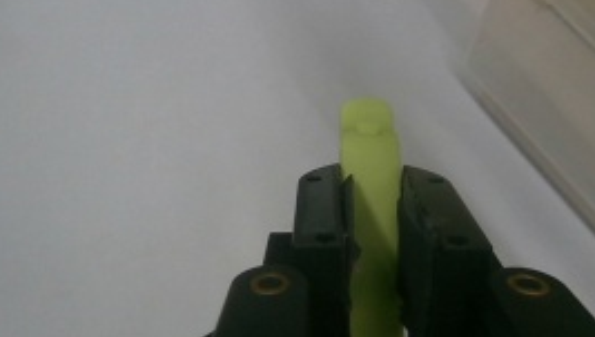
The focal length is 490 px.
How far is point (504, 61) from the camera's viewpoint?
17.1 cm

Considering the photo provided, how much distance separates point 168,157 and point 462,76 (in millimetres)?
138

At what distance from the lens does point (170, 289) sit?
0.617 feet

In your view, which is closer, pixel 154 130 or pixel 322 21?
pixel 154 130

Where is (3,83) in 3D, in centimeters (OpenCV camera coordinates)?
(-13.2, -3.8, 22.6)

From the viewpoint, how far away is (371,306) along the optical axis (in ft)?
0.28

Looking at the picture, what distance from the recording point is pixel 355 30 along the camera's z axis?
9.21 inches

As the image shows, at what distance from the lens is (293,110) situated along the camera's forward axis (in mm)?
217

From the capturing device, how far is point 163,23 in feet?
0.78

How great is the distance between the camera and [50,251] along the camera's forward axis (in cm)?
19.5

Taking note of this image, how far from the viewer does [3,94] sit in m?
0.22

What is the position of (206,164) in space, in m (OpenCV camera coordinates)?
(-0.038, -0.002, 0.208)

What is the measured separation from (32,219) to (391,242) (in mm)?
168

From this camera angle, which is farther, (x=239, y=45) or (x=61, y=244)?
(x=239, y=45)

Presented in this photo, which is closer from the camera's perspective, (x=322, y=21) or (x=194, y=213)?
(x=194, y=213)

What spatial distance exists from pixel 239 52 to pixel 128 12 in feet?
0.20

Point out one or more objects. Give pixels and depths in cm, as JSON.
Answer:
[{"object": "strip", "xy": [371, 251], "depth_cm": 8.7}]

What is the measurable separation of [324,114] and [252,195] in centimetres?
4.8
